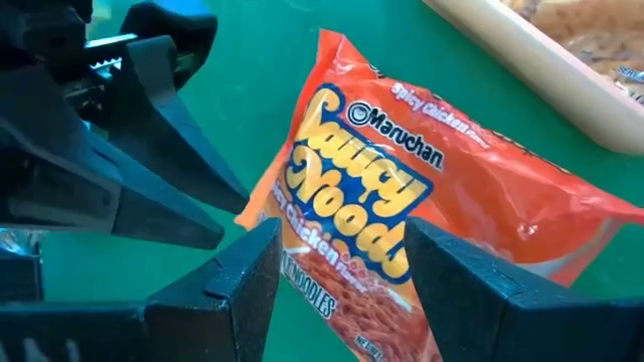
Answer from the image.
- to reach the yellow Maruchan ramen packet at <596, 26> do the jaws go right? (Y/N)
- Y
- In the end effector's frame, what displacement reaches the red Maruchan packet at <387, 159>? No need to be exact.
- 2 cm right; 2 cm up; 4 cm forward
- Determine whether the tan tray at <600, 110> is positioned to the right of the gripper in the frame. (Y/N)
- Y
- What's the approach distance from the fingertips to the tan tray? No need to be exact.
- around 3 cm
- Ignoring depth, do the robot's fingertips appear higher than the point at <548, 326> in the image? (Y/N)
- Y
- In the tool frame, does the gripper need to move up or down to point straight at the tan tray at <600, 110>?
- up
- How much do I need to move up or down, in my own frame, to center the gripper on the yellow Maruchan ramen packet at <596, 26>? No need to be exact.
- 7 cm up
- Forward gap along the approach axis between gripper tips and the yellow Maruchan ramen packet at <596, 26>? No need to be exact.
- around 7 cm
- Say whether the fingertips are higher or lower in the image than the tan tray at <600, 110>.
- lower
